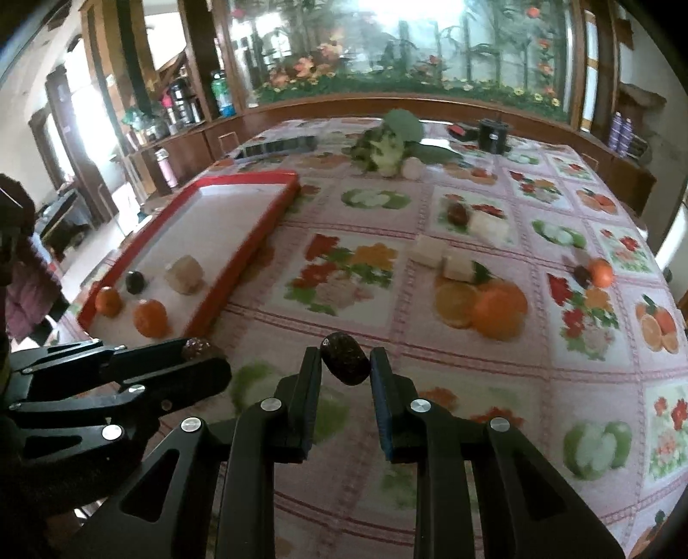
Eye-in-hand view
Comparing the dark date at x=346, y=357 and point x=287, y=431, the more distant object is the dark date at x=346, y=357.
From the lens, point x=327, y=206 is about 30.4 centimeters away.
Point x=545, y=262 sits 21.0 centimeters from the camera.
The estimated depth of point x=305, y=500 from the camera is 11.4 centimeters.
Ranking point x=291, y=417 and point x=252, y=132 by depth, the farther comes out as point x=252, y=132.
